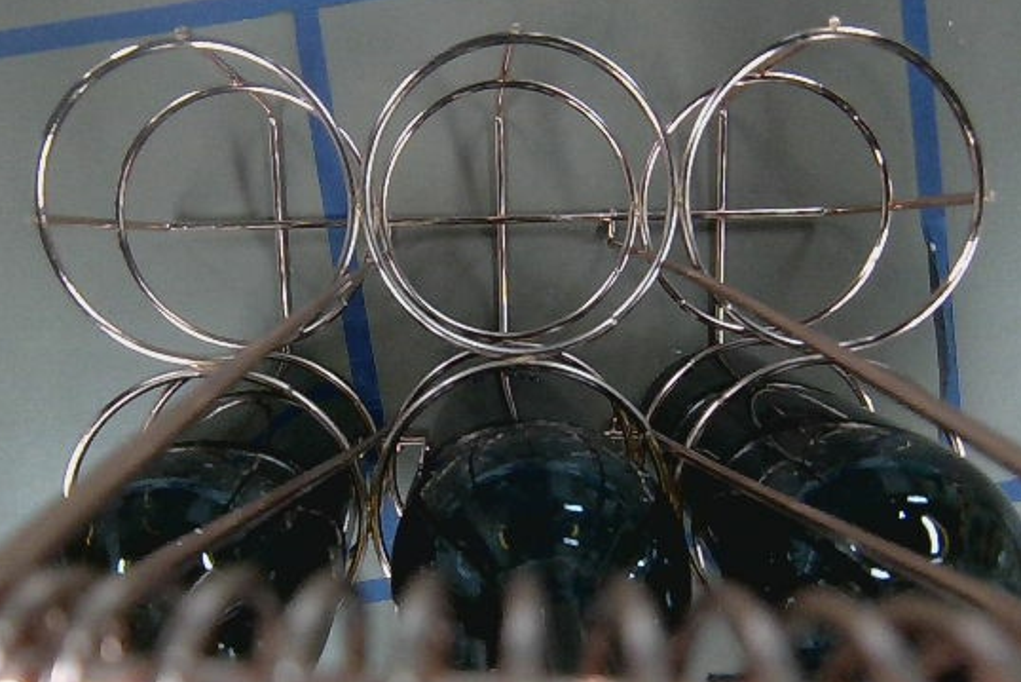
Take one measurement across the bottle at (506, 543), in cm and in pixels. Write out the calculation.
True size ≈ 6.6 cm
Edge pixels: (395, 540), (685, 550)
Size in pixels = sqrt((685 - 395)^2 + (550 - 540)^2) = 290 px
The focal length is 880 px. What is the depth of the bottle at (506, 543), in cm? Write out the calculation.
Distance from the camera = focal length * true size / size in pixels = 880 * 6.6 / 290 = 20.0 cm
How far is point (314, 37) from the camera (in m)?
0.34
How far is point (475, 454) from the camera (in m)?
0.20
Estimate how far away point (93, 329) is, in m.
0.35
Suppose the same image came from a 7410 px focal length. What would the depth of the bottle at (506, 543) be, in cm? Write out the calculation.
Distance from the camera = focal length * true size / size in pixels = 7410 * 6.6 / 290 = 168.6 cm
